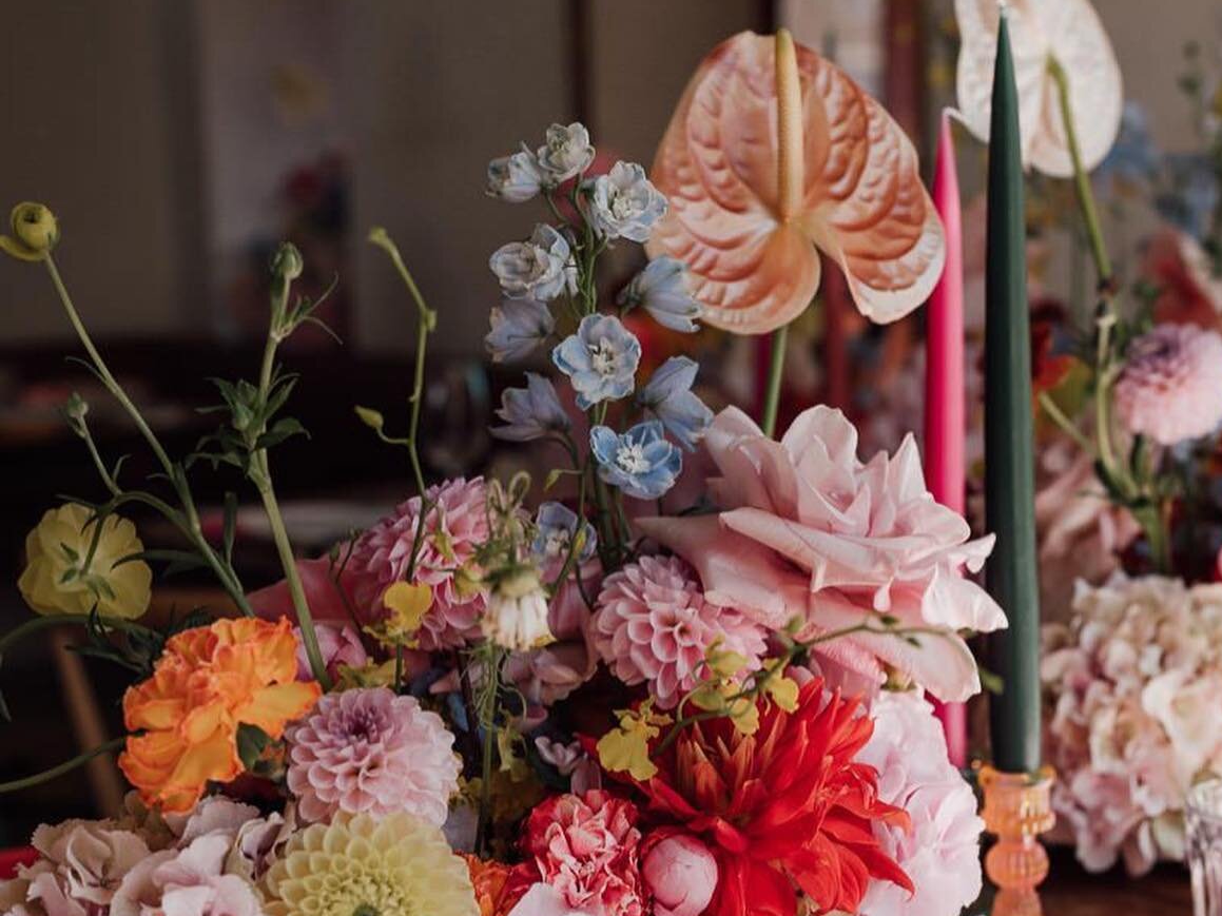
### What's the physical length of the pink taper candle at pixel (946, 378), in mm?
248

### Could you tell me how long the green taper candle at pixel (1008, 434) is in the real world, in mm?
283

